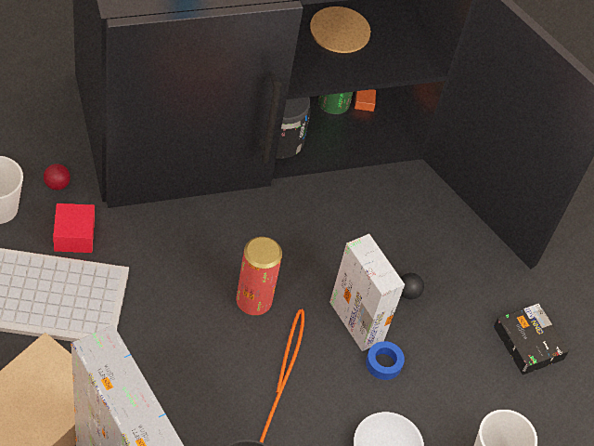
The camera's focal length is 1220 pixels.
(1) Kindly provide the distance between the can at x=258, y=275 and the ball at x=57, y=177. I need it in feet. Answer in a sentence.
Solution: The straight-line distance between the can at x=258, y=275 and the ball at x=57, y=177 is 1.2 ft.
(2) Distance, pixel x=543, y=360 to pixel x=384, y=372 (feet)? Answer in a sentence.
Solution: From pixel x=543, y=360 to pixel x=384, y=372 it is 0.8 ft.
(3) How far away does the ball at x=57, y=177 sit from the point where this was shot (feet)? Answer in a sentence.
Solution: From the look of it, the ball at x=57, y=177 is 6.0 ft from the camera.
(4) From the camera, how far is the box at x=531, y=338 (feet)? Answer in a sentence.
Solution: The distance between the lens and the box at x=531, y=338 is 5.8 ft.
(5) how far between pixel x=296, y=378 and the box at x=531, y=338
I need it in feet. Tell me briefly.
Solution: Straight-line distance, pixel x=296, y=378 to the box at x=531, y=338: 1.2 ft.
